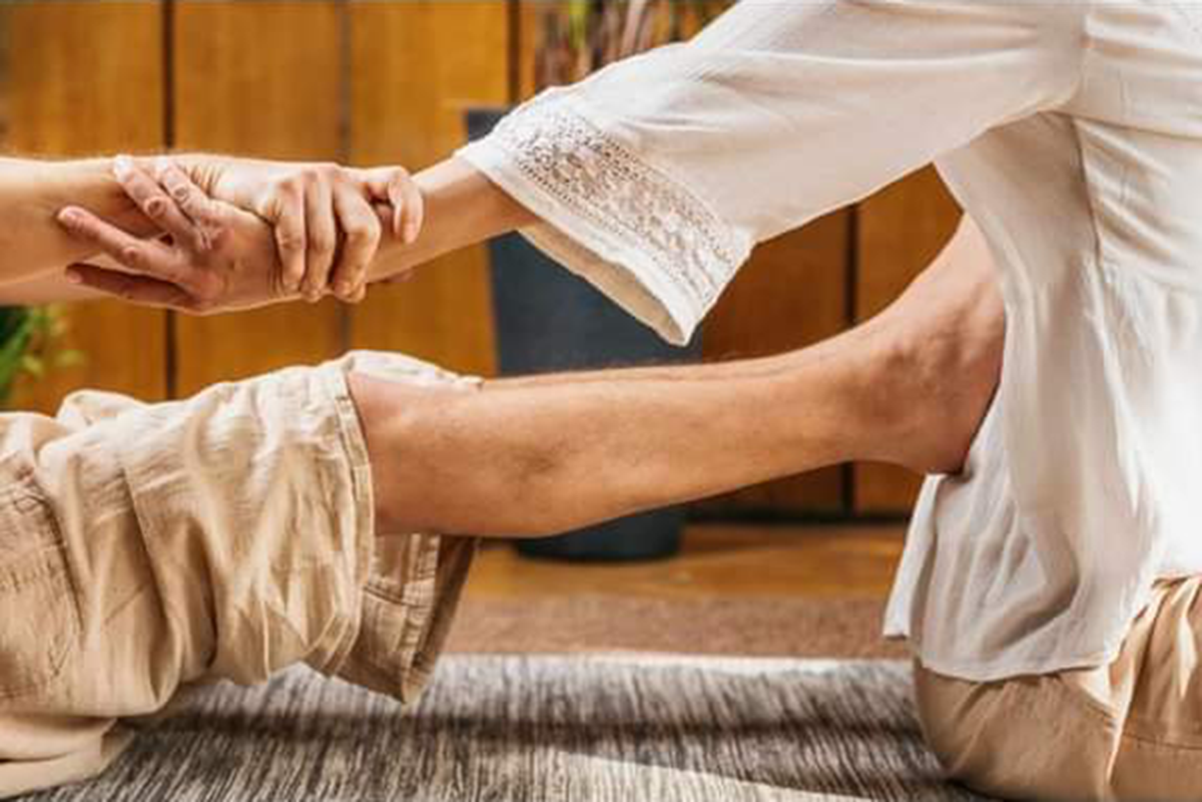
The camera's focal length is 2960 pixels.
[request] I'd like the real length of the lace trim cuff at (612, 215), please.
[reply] 17 centimeters
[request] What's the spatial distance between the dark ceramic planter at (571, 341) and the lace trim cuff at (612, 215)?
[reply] 133 centimeters
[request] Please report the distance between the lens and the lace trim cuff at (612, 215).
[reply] 179 centimeters
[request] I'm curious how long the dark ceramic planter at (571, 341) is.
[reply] 50 centimeters
